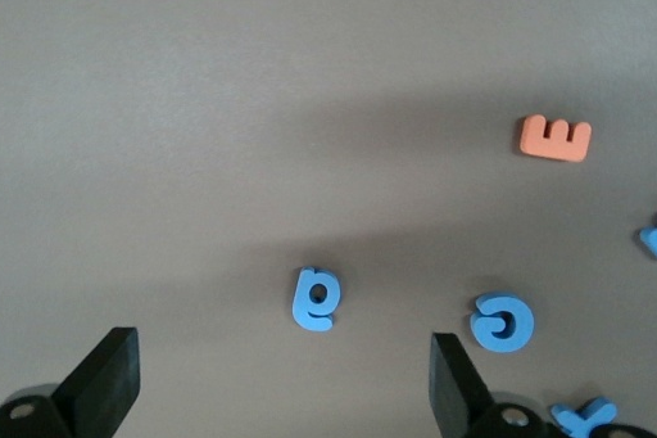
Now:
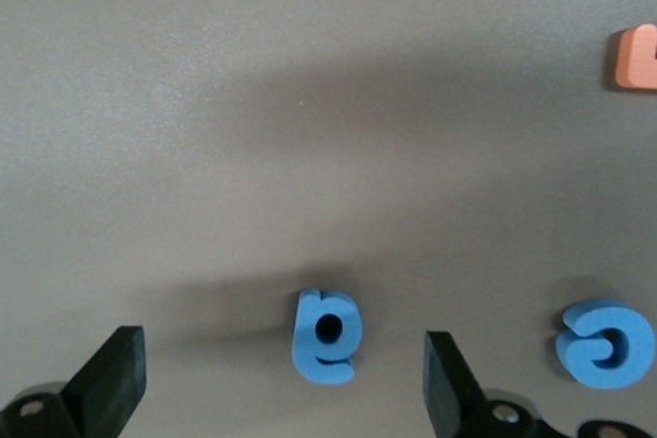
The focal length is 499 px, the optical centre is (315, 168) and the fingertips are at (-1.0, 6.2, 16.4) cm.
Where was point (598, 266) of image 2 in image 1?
[501, 269]
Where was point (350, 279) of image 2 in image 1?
[335, 262]
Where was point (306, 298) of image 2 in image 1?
[304, 272]
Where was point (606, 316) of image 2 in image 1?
[502, 303]
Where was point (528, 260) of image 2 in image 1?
[454, 260]
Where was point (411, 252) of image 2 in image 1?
[377, 248]
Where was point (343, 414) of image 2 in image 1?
[322, 354]
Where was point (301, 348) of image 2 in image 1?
[298, 305]
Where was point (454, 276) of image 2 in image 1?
[405, 267]
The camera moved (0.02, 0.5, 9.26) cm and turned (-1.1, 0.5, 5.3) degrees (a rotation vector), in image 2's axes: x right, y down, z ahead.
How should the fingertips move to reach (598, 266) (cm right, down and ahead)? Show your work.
Match in image 1: (501, 269)
Lens distortion: small
Without the rotation = (501, 269) rotated by (1.1, -0.5, -5.3) degrees = (503, 242)
Parallax in x = 503 − 598 = -95 px
Pixels from centre = 503 − 315 = 188 px
Depth = (focal length × move right − pixels from centre × move ahead) ÷ parallax = (499 × 0.02 − 188 × 9.26) ÷ (-95) = (9.98 − 1740.88) ÷ (-95) = -1730.9 ÷ (-95) = 18.2 cm
Right of the camera = (x − centre x) × depth ÷ focal length = (598 − 315) × 18.2 ÷ 499 = 10.3 cm
Down from the camera = (y − centre y) × depth ÷ focal length = (266 − 168) × 18.2 ÷ 499 = 3.6 cm
From the fingertips = (right, down, depth) − fingertips = (10.3, 3.6, 18.2) − (-1.0, 6.2, 16.4) = (11.3, -2.6, 1.8) cm
If I closed now, would that point be between the fingertips? no
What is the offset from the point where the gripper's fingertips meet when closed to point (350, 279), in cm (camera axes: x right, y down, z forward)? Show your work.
Match in image 1: (335, 262)
Lens distortion: small
Without the rotation = (335, 262) rotated by (1.1, -0.5, -5.3) degrees = (339, 250)
Parallax in y = 250 − 279 = -29 px
Pixels from centre = 250 − 168 = 82 px
Depth = (focal length × move down − pixels from centre × move ahead) ÷ parallax = (499 × 0.5 − 82 × 9.26) ÷ (-29) = (249.5 − 759.32) ÷ (-29) = -509.82 ÷ (-29) = 17.6 cm
Right of the camera = (x − centre x) × depth ÷ focal length = (350 − 315) × 17.6 ÷ 499 = 1.2 cm
Down from the camera = (y − centre y) × depth ÷ focal length = (279 − 168) × 17.6 ÷ 499 = 3.9 cm
From the fingertips = (right, down, depth) − fingertips = (1.2, 3.9, 17.6) − (-1.0, 6.2, 16.4) = (2.2, -2.3, 1.2) cm
If I closed now, would that point be between the fingertips? no
